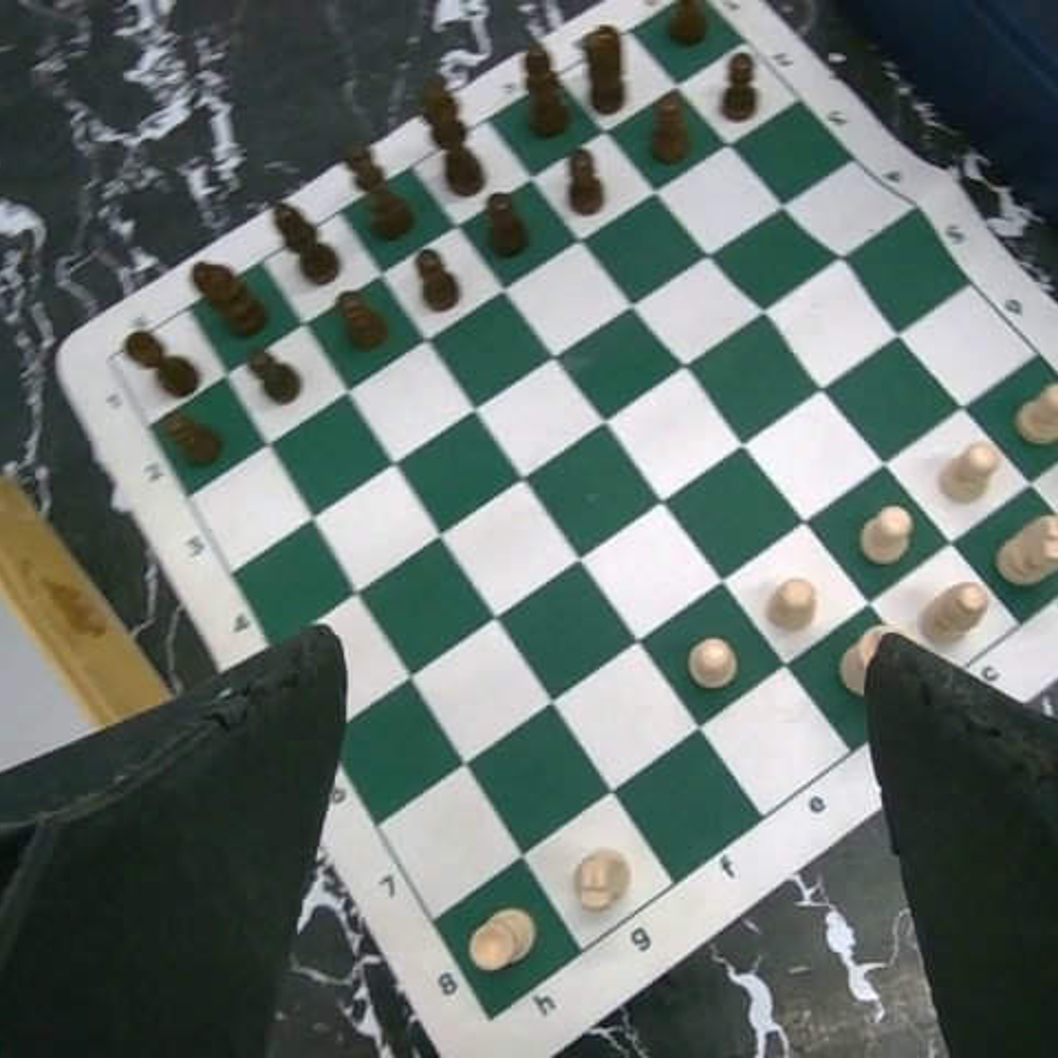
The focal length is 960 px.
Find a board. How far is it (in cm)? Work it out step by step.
Pixel: (541, 486)
Edge pixels: (385, 139), (869, 817)
Size in the image = sqrt((869 - 385)^2 + (817 - 139)^2) = 833 px
Physical size ≈ 33.2 cm
Depth = focal length * physical size / size in the image = 960 * 33.2 / 833 = 38.3 cm
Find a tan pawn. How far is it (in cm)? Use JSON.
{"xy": [508, 935], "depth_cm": 29.2}
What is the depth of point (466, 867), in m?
0.323
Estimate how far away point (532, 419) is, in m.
0.364
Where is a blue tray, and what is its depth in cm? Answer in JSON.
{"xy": [1001, 104], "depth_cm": 35.5}
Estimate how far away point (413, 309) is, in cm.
38.2
